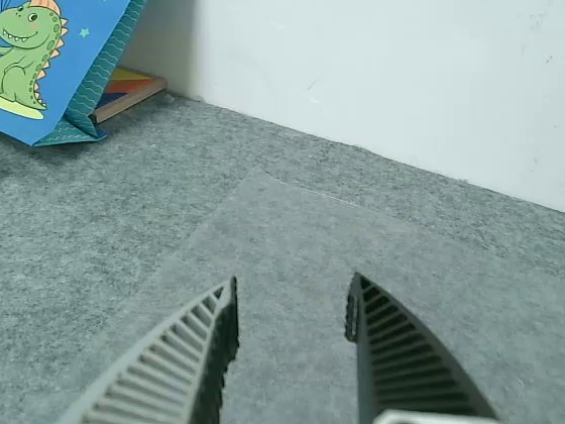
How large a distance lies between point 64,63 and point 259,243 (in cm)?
22.1

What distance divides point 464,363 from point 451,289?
0.06 m

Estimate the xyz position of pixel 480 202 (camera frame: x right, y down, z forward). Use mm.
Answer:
(184, -9, 429)

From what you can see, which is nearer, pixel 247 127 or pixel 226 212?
pixel 226 212

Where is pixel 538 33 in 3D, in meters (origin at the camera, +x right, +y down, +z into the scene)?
(0.207, -0.144, 0.375)

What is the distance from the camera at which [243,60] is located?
475mm

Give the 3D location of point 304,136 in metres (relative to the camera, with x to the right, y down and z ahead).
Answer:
(0.023, -0.079, 0.483)

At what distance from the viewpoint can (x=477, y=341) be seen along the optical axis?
29.5cm

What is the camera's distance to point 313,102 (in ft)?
1.55

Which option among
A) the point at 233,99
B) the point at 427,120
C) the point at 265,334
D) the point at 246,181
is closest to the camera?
the point at 265,334

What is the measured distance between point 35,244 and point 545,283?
1.210 ft

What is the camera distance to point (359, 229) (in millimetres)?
369

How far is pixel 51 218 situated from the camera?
1.067 ft

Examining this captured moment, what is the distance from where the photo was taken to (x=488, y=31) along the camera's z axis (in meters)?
0.39

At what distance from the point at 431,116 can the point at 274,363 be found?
11.42 inches

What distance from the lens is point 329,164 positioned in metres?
0.44

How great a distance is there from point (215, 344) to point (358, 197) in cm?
31.9

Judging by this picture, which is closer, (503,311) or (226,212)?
(503,311)

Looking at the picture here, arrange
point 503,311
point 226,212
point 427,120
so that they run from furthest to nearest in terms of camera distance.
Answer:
point 427,120 → point 226,212 → point 503,311

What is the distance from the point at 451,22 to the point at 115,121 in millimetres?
321

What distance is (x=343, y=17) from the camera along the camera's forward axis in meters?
0.42

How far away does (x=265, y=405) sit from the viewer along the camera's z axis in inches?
9.37

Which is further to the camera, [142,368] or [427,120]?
[427,120]
